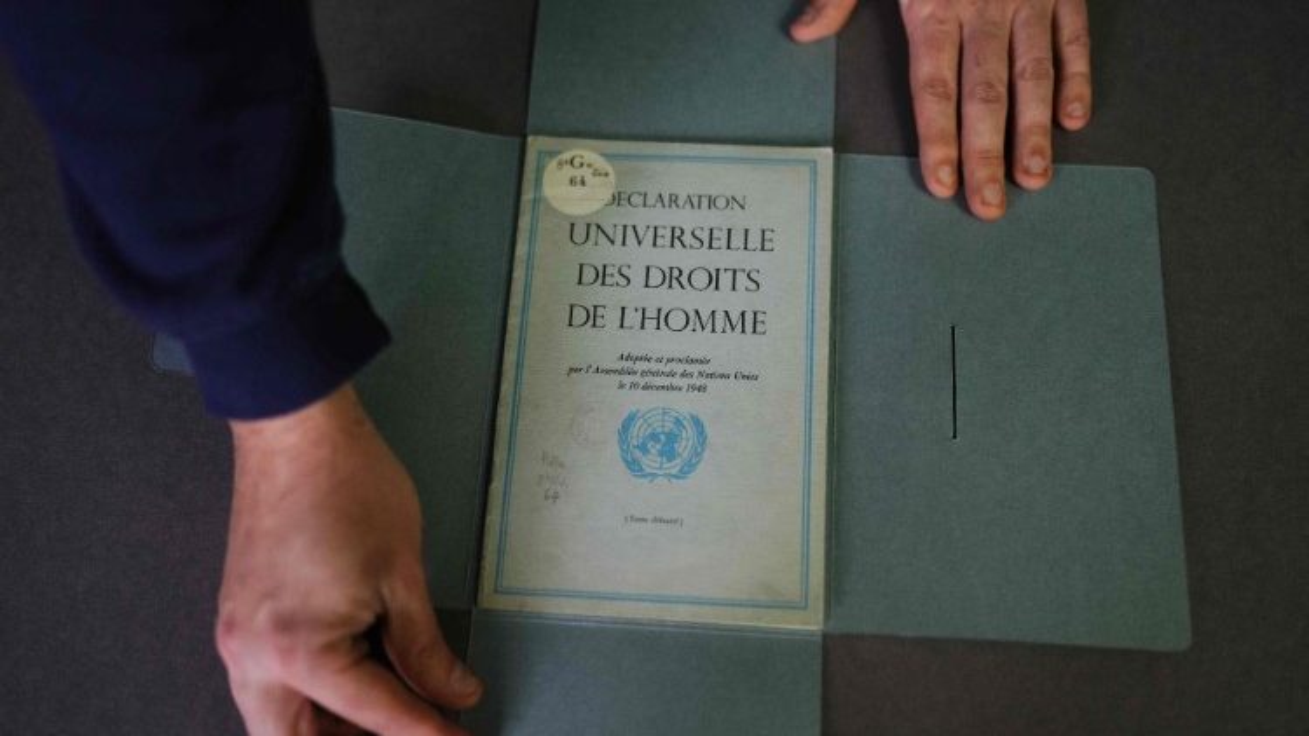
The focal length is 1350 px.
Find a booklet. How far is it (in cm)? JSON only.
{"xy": [665, 386], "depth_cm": 59.1}
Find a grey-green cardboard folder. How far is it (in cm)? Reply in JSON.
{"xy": [1002, 414], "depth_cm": 58.1}
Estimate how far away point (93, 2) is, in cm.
41.4
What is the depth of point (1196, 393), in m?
0.59
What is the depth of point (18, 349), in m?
0.60
